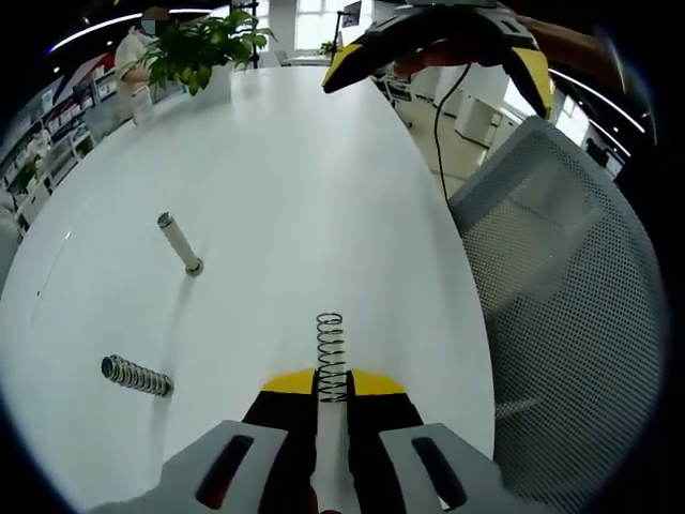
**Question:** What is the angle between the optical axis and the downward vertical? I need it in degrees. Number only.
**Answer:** 38

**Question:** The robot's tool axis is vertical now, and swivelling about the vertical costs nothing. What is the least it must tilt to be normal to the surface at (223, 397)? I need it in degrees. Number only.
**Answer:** 0

